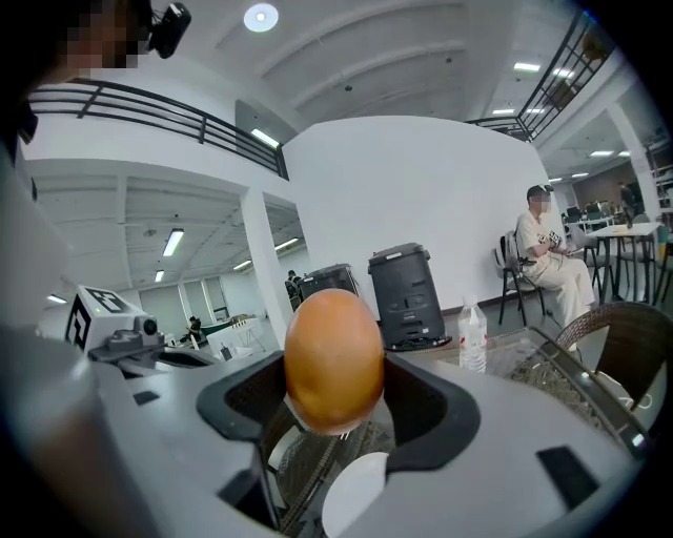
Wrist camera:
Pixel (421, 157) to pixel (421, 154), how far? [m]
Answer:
Around 0.031 meters
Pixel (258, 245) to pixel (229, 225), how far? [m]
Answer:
Around 1.478 meters
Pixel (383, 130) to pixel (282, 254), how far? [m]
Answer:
Around 4.341 meters
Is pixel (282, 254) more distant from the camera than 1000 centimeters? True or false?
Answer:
False
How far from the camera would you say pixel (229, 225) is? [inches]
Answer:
Around 99.7 inches
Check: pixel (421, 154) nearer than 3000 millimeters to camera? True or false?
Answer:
True
